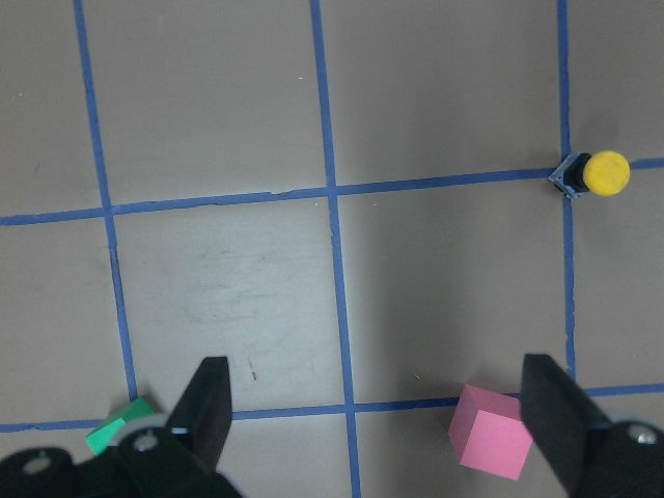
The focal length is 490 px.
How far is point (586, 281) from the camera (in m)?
0.509
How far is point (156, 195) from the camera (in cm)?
50.9
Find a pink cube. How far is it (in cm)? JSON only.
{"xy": [491, 432], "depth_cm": 46.9}
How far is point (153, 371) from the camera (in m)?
0.536
